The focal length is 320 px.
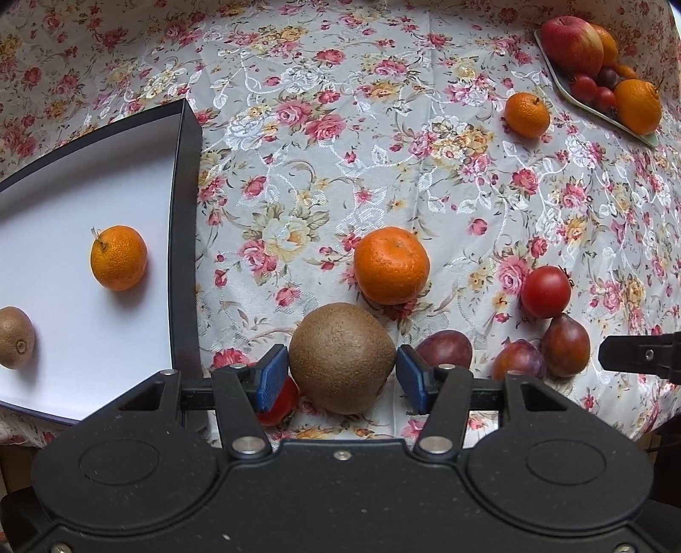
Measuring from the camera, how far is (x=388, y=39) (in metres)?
0.244

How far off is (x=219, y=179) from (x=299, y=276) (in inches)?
3.71

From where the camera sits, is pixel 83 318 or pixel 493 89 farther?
pixel 493 89

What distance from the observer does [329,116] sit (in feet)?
0.723

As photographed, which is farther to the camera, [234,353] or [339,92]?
[339,92]

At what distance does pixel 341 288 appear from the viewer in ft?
0.634

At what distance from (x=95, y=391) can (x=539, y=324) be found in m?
0.325

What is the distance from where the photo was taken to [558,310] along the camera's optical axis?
0.172 metres

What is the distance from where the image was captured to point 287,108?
0.222 meters

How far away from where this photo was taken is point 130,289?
0.188 metres

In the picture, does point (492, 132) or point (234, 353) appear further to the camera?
point (492, 132)

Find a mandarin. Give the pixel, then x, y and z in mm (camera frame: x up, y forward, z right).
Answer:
[119,257], at (12, 161, -139)

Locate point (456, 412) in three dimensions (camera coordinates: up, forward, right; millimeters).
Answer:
(-35, 73, 29)

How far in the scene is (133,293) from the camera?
187 millimetres

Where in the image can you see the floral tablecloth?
(340,149)

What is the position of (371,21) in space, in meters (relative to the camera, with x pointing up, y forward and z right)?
(0.265, 0.250, 0.029)

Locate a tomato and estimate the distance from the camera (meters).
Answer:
[546, 291], 0.170 meters

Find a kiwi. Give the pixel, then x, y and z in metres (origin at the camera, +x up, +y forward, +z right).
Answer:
(342,357), at (-0.037, 0.147, -0.001)

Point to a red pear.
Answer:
(566, 345)

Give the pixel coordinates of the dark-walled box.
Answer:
(187, 178)

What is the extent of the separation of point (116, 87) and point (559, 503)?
439 mm

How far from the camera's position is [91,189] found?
0.204 meters

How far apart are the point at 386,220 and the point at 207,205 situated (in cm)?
12.4
